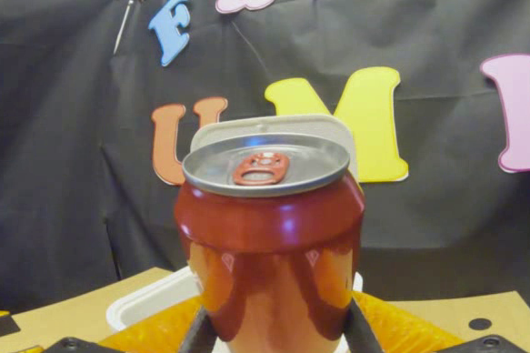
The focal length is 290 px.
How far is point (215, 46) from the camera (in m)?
0.859
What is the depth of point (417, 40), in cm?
59.2
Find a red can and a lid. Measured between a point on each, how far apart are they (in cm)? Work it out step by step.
Red can: pixel (269, 206), depth ~ 7.7 cm
Lid: pixel (274, 163), depth ~ 9.2 cm
Offset across the image ~ 1.3 cm
Depth offset = 9.2 - 7.7 = 1.5 cm
Distance = sqrt(offset across the image**2 + depth offset**2) = sqrt(1.3**2 + 1.5**2) = 2.0 cm
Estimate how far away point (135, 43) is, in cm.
106.0
